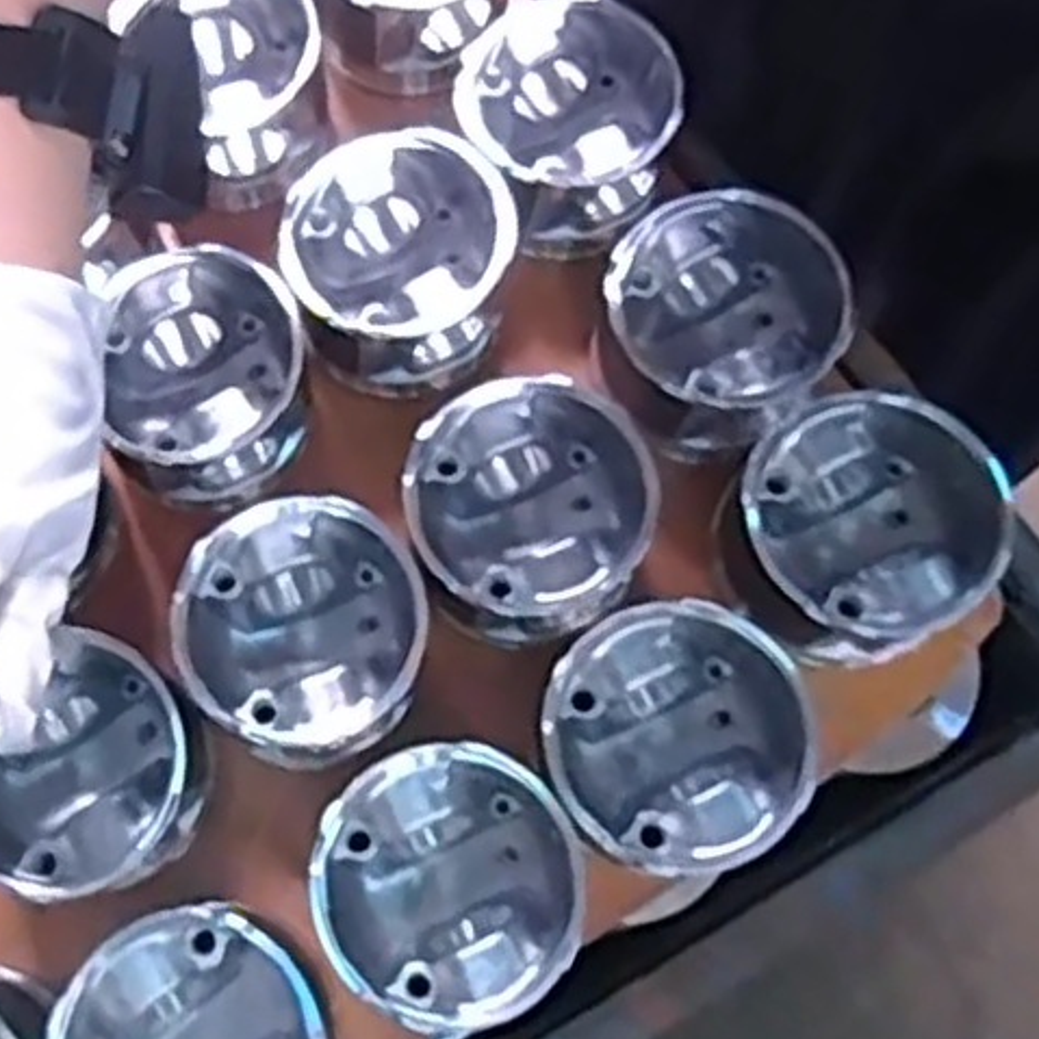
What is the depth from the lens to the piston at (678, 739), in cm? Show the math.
Edges: (540, 742), (816, 742)
True size across the view ≈ 10.4 cm
Apparent size = 816 - 540 = 276 px
Focal length ≈ 1400 px
Distance = focal length × true size / apparent size = 1400 × 10.4 / 276 = 52.8 cm
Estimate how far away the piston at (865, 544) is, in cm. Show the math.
Edges: (717, 526), (1015, 526)
True size across the view ≈ 11.8 cm
Apparent size = 1015 - 717 = 298 px
Distance = focal length × true size / apparent size = 1400 × 11.8 / 298 = 55.4 cm
